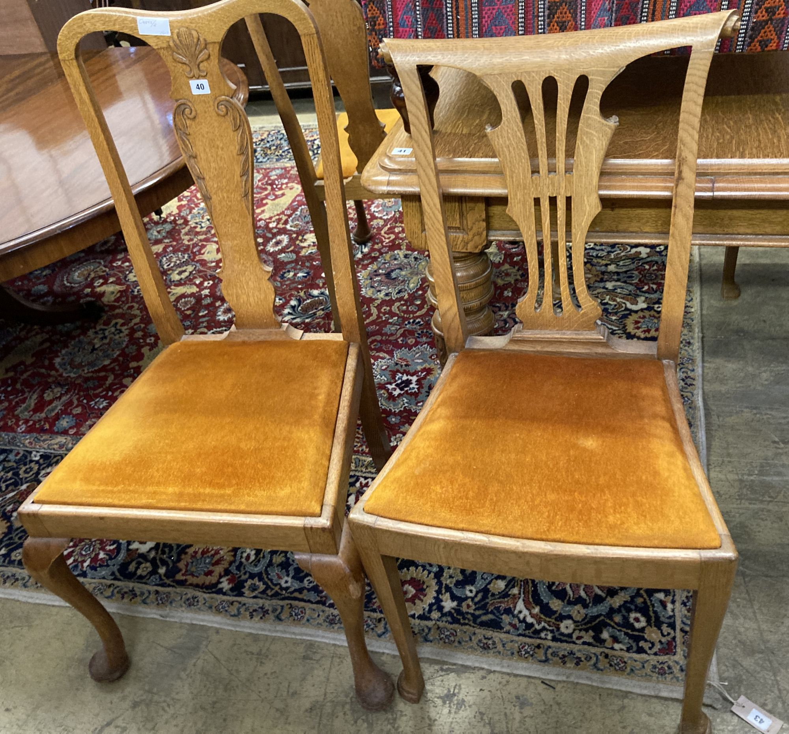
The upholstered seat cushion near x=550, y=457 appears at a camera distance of 1.43 m.
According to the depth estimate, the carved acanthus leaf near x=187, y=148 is 1.62 m from the camera.
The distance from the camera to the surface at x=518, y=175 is 1.49 m.
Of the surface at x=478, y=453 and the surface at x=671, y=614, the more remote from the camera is the surface at x=671, y=614.
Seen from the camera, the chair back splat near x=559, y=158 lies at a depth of 1.46 m.
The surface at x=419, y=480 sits 1.43 m from the camera.
